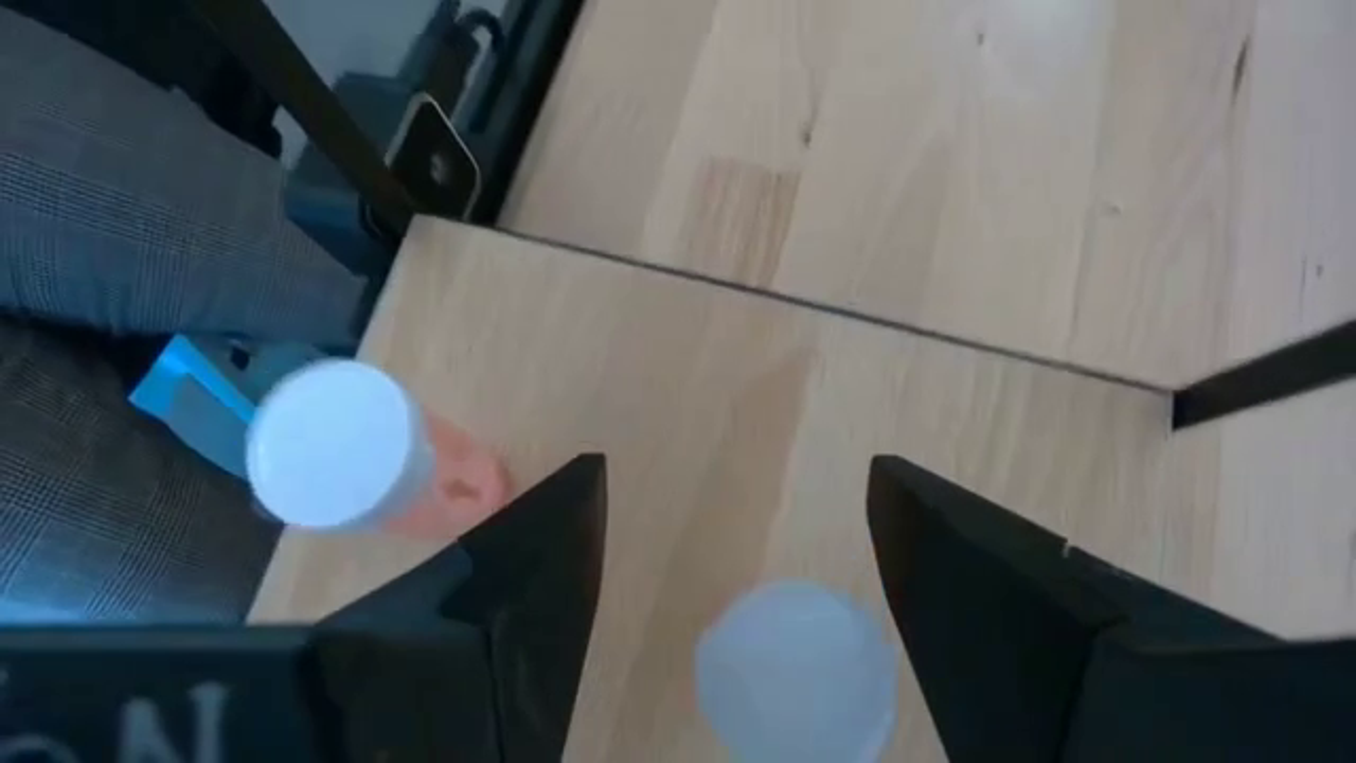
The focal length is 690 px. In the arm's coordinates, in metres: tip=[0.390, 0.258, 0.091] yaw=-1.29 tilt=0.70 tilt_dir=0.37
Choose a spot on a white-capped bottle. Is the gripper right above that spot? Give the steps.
White-capped bottle: at (795, 662)
Spot straight below the gripper: (743, 537)
Offset right in the picture ≈ 0.006 m
Offset up in the picture ≈ -0.024 m
Picture right, in the arm's axes = (cos(yaw), sin(yaw)) = (cos(-1.29), sin(-1.29)) = (0.277, -0.961)
Picture up, in the arm's axes = (-sin(yaw), cos(yaw)) = (0.961, 0.277)
Move = offset right × picture right + offset up × picture up = 0.006 × (0.277, -0.961) + (-0.024) × (0.961, 0.277) = (-0.021, -0.012) m
Target = tip + move = (0.390, 0.258) + (-0.021, -0.012) = (0.369, 0.246) m
Distance to move = √((-0.021)² + (-0.012)²) = 0.024 m
Lined up (within 0.02 m)? 0.024 ≥ 0.02, so no
